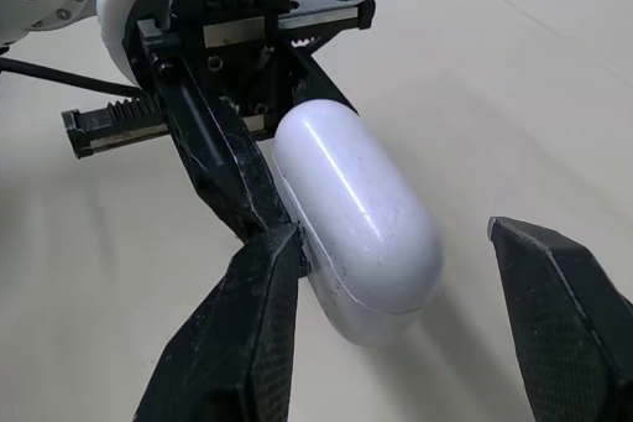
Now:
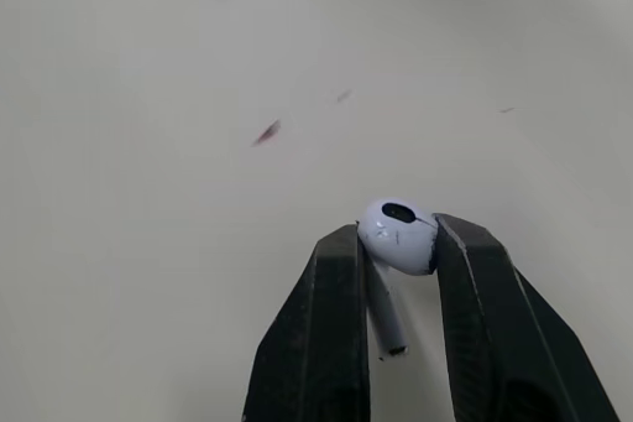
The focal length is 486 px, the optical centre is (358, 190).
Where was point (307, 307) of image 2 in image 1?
on the gripper
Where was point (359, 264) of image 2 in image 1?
on the gripper
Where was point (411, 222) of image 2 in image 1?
moved
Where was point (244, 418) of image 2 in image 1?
on the gripper
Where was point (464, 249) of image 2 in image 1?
on the gripper
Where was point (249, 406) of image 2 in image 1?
on the gripper
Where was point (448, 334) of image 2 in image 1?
on the gripper
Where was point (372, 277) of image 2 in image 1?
on the gripper
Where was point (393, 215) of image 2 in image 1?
moved
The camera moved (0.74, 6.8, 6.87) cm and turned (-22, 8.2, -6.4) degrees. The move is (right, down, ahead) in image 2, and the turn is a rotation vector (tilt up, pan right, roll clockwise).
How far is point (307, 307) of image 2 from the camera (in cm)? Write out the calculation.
Same point in image 1: it moves with the camera, so can't triangulate
Depth by eye ≈ 7.1 cm
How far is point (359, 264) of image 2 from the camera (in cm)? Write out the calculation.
Same point in image 1: it moves with the camera, so can't triangulate
Depth by eye ≈ 7.8 cm
